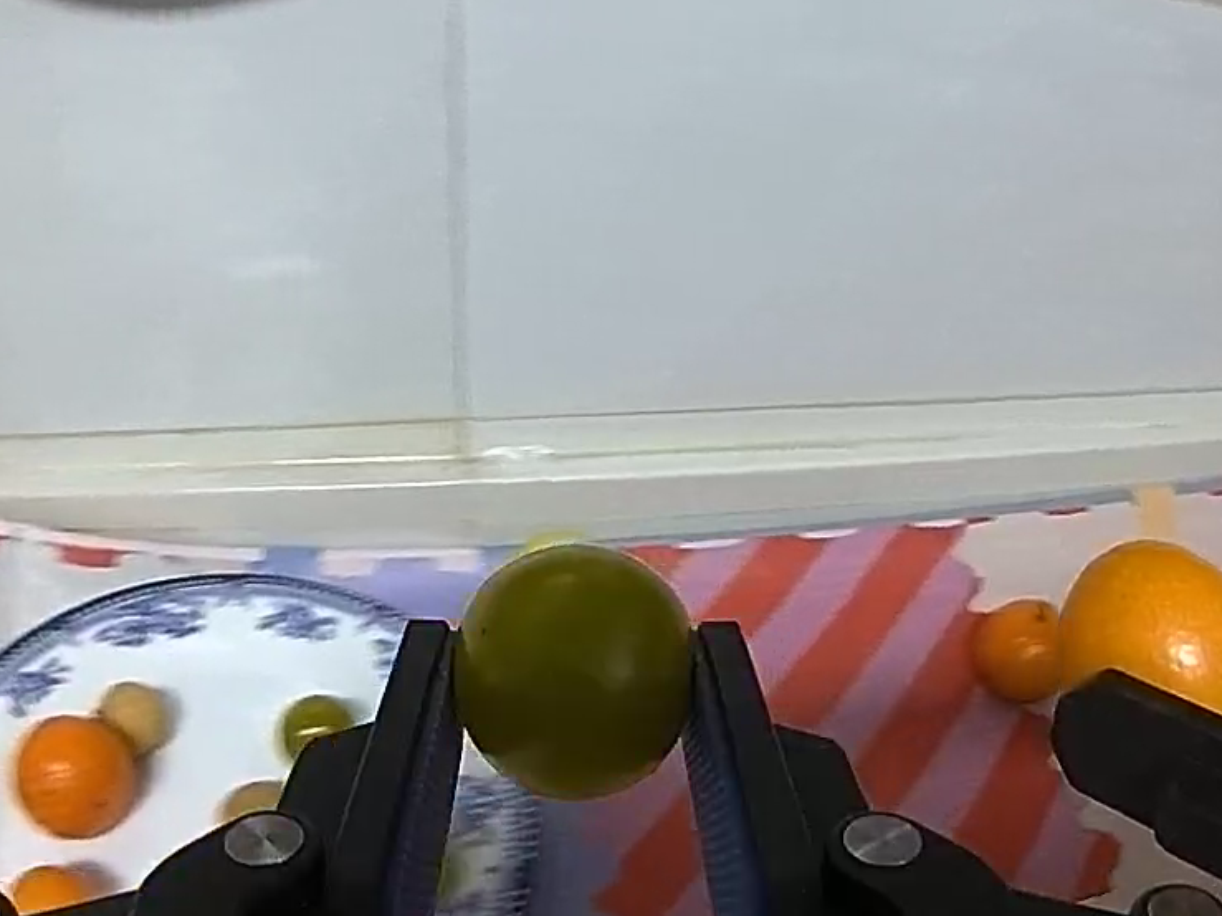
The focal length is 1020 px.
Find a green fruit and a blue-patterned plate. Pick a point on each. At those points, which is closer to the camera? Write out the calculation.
Green fruit: pixel (577, 645), depth ~ 10.9 cm
Blue-patterned plate: pixel (229, 645), depth ~ 35.3 cm
Compare the depths: 10.9 < 35.3
Closer to the camera: green fruit
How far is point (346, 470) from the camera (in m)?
0.385
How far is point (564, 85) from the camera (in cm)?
31.8
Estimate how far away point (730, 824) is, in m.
0.088
